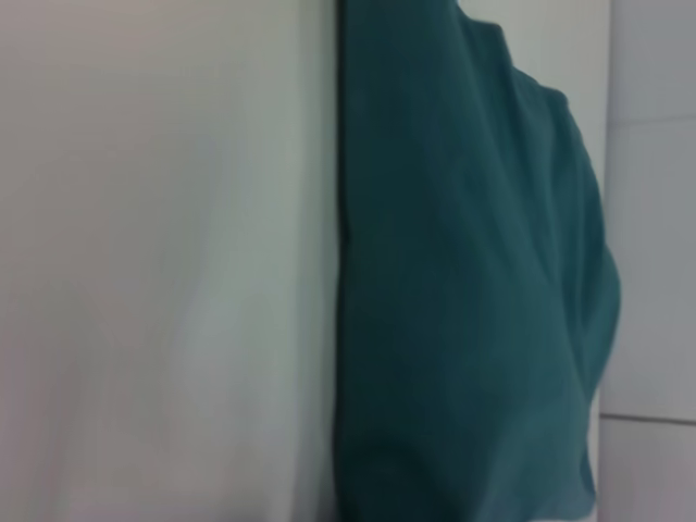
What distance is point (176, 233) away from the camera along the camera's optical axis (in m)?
0.150

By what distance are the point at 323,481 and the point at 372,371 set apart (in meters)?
0.037

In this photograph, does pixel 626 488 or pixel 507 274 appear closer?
pixel 507 274

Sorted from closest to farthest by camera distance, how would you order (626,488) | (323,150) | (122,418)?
(122,418), (323,150), (626,488)

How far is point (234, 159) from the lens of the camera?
0.168m

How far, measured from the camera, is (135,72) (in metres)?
0.139

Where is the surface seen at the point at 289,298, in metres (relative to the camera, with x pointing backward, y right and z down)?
(-0.190, -0.015, 0.010)

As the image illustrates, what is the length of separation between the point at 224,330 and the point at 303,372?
40 mm

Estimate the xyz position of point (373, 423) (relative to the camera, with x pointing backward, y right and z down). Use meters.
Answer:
(-0.211, 0.011, 0.051)

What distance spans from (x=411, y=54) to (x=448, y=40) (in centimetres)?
1.4

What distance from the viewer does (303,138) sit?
19.7 cm

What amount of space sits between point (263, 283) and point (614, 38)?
2.939ft

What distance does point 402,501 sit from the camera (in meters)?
0.208

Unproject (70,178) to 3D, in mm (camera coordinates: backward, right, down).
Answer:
(-125, -51, -16)

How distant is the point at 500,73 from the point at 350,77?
0.086 metres

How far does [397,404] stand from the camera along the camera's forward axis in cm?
20.9

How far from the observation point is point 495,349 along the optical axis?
8.43 inches

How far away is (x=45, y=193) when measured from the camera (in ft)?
0.395

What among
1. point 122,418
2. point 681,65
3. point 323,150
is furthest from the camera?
point 681,65

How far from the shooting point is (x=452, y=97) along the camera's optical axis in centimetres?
22.0

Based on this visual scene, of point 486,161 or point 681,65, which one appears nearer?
point 486,161

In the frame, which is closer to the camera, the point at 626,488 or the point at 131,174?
the point at 131,174

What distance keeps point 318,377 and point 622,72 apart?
0.841 metres
